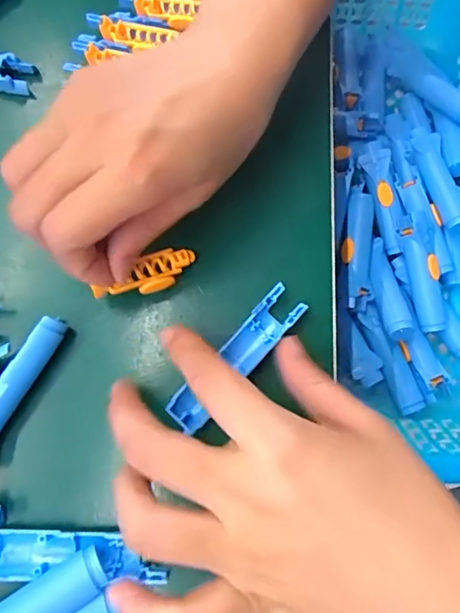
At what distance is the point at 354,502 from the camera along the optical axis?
166 millimetres

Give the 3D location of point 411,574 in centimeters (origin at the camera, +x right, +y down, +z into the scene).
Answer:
(5.9, 8.4, 16.0)

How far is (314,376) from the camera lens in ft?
0.69

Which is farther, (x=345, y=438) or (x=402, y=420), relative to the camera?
(x=402, y=420)

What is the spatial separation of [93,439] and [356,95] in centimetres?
29.3

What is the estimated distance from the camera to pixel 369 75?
1.178 ft

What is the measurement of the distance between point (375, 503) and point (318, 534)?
0.070 feet

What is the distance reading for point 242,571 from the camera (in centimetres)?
17.8

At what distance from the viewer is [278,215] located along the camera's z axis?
0.869ft

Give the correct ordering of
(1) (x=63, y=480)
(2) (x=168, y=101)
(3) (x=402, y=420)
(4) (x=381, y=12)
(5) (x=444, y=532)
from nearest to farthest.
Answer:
(5) (x=444, y=532) → (2) (x=168, y=101) → (1) (x=63, y=480) → (3) (x=402, y=420) → (4) (x=381, y=12)

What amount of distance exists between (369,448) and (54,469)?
0.16m

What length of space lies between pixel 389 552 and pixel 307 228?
155 mm

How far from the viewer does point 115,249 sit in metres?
0.21

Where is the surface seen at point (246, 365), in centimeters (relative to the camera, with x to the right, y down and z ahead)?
(0.9, 2.6, 23.2)

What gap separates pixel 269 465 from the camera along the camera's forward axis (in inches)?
6.73

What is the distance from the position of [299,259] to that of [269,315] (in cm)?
3.6

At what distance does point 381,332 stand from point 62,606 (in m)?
0.22

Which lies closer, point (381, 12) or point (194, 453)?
point (194, 453)

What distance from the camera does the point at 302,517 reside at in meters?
0.17

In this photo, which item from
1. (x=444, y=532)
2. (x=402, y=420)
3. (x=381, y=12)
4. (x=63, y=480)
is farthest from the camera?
(x=381, y=12)

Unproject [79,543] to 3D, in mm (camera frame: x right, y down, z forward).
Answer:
(-60, 97, 224)

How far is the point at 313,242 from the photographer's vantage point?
0.840ft

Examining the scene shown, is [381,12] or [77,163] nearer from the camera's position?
[77,163]
